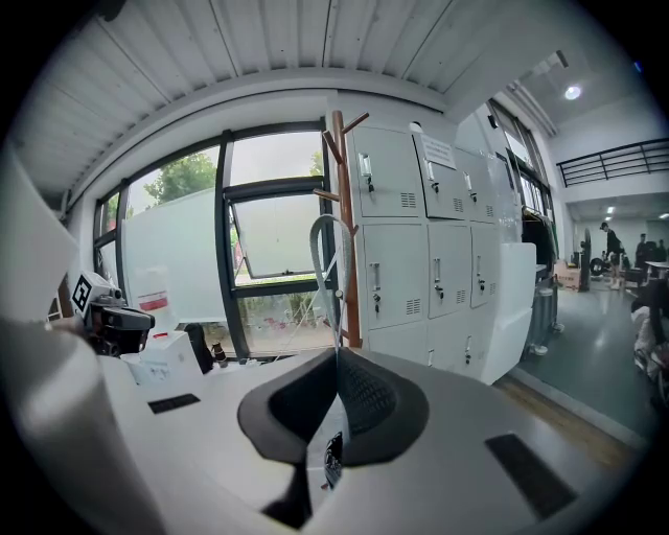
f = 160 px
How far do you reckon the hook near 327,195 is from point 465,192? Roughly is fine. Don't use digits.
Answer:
seventy-six centimetres
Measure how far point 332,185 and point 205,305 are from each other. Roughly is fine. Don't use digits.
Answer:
one hundred fifty-two centimetres
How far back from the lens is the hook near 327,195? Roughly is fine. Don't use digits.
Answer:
forty-four centimetres
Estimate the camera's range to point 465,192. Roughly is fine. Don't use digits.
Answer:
sixty-four centimetres
